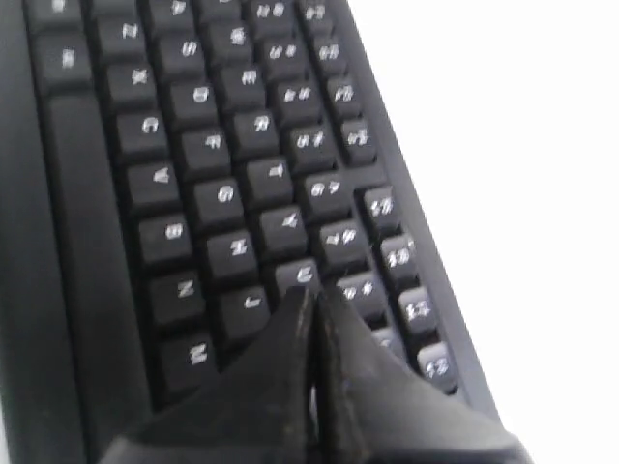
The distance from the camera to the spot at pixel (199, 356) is 14.2 cm.
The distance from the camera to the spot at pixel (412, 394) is 6.8 cm.
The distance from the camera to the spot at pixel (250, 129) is 17.3 cm.
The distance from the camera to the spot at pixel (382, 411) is 6.3 cm.
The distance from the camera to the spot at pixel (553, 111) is 25.5 cm.
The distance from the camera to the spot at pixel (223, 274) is 15.2 cm.
